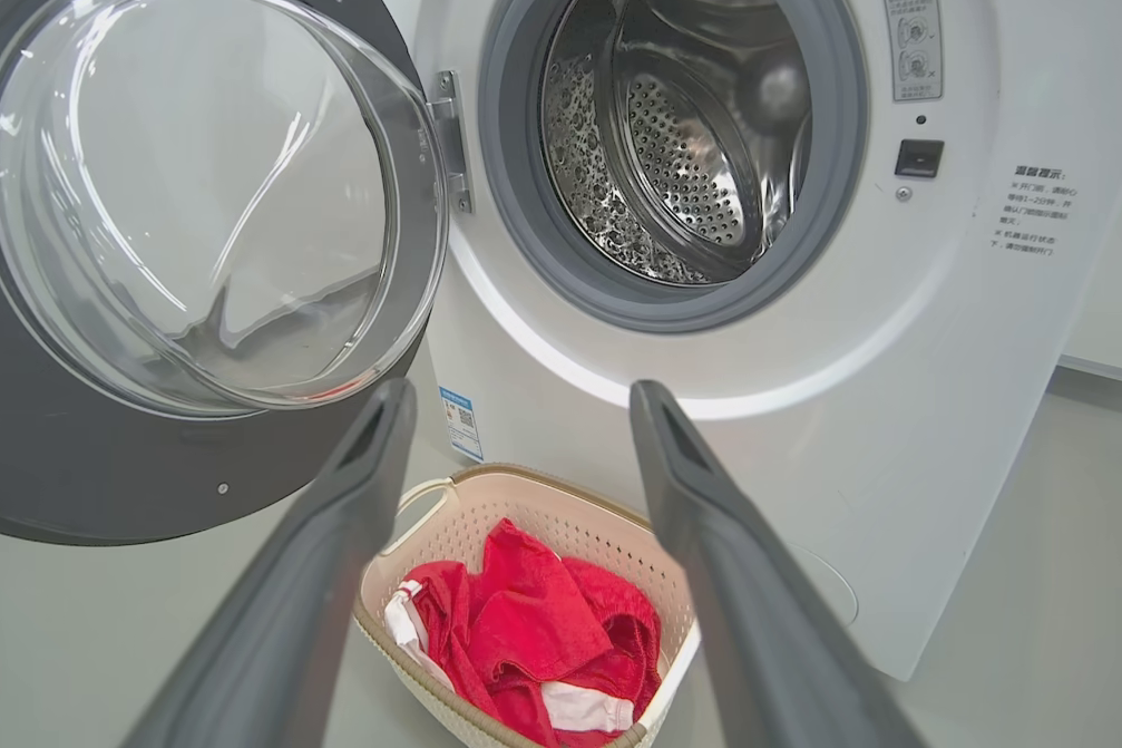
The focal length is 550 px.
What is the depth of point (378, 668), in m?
0.58
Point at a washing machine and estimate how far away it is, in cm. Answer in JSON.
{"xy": [157, 281], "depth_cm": 31.6}
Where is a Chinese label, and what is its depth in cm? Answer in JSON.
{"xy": [1038, 205], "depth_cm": 27.8}
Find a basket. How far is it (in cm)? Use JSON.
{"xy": [593, 532], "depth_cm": 55.7}
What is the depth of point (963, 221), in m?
0.31
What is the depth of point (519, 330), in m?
0.58
